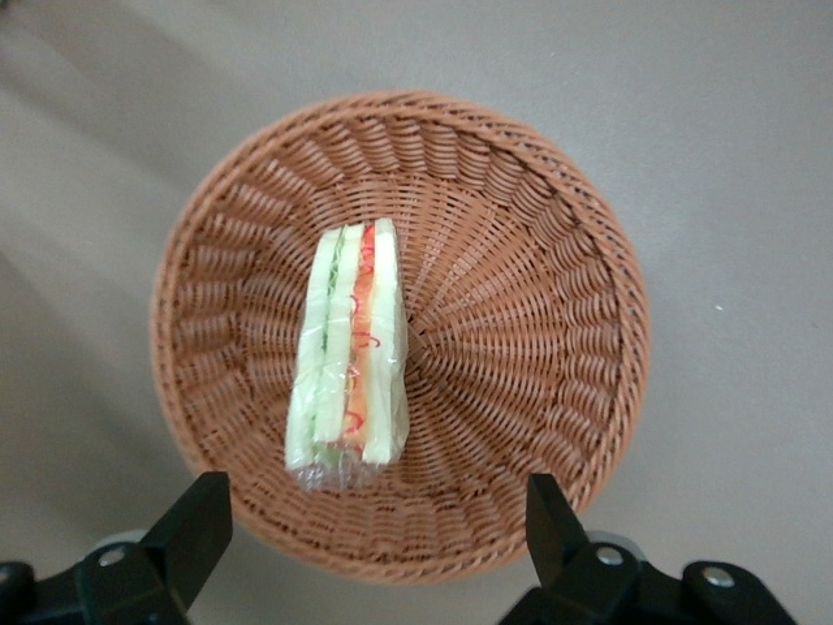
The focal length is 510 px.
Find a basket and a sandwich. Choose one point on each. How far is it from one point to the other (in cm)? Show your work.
Basket: pixel (547, 261), depth: about 31.8 cm
Sandwich: pixel (349, 358), depth: about 25.2 cm
Difference in the image plane: about 12.8 cm
Depth difference = 31.8 - 25.2 = 6.6 cm
Total distance = sqrt(difference in the image plane^2 + depth difference^2) = sqrt(12.8^2 + 6.6^2) = 14.4 cm
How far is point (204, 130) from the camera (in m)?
0.335
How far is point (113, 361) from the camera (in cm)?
36.5
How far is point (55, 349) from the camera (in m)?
0.368
